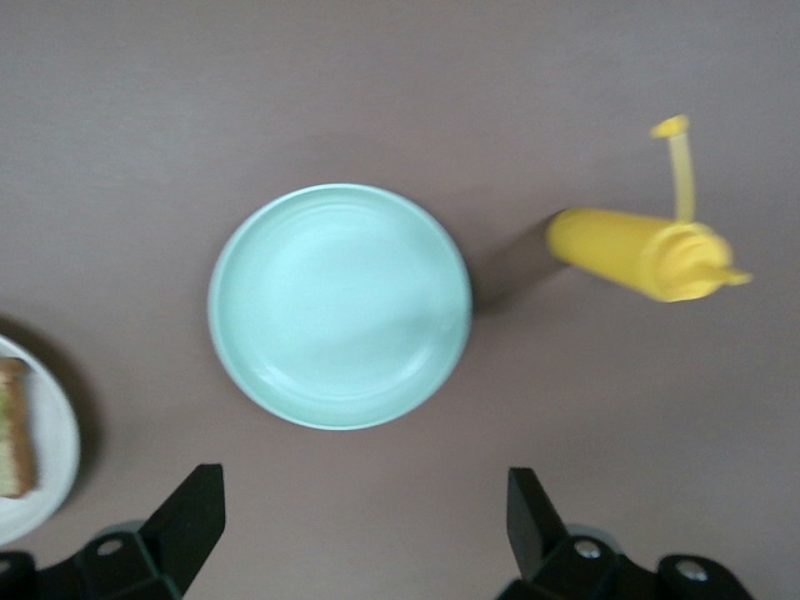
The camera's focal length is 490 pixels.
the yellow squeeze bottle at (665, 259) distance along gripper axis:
0.12 metres.
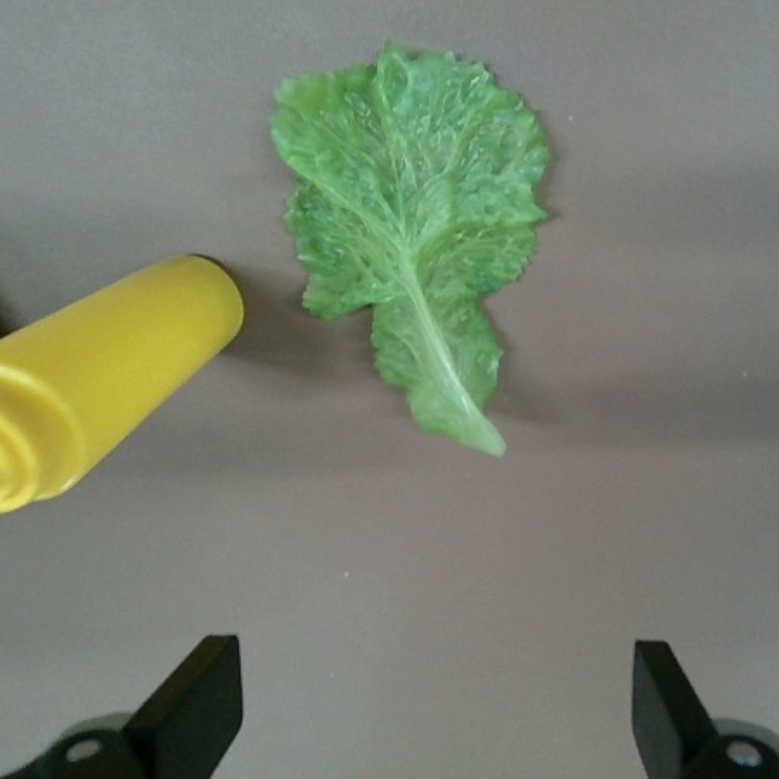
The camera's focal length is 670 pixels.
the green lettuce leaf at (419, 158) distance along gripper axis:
0.13 metres.
